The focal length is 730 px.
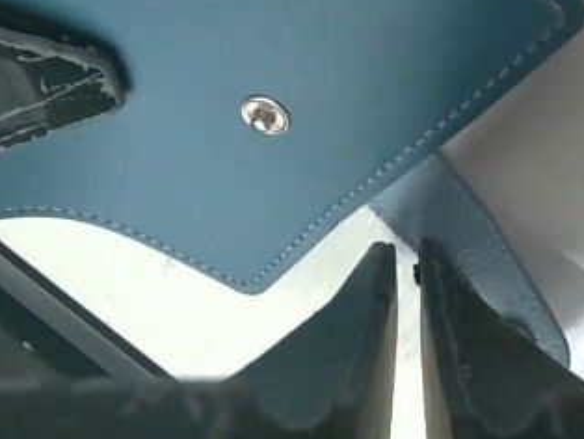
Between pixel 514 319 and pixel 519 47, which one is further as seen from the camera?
pixel 514 319

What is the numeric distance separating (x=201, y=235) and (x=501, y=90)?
0.237 ft

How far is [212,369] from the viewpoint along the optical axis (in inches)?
8.58

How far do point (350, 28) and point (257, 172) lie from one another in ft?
0.12

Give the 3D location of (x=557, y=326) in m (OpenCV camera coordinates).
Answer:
(0.053, 0.022, 0.142)

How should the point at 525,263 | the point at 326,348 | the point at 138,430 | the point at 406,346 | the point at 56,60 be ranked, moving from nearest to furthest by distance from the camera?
the point at 138,430, the point at 326,348, the point at 56,60, the point at 525,263, the point at 406,346

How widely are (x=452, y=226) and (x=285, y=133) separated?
38mm

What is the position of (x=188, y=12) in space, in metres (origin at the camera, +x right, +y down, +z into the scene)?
(-0.016, -0.033, 0.118)

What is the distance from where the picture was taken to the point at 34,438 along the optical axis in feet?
0.12

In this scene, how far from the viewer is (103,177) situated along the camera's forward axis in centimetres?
14.8

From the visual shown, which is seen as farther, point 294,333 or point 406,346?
point 406,346

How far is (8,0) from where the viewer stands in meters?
0.12

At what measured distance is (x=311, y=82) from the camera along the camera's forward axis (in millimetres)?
123

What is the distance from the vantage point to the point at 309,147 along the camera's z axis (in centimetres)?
13.3

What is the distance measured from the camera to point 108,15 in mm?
119

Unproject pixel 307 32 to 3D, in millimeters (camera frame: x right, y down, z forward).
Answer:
(2, -30, 116)

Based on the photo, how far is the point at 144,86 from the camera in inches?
5.12

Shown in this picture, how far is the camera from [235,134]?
13.6 cm

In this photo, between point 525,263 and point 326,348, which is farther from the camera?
point 525,263

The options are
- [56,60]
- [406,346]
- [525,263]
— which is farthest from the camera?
[406,346]

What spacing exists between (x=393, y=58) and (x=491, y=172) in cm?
3.3

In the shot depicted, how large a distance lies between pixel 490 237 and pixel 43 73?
83mm
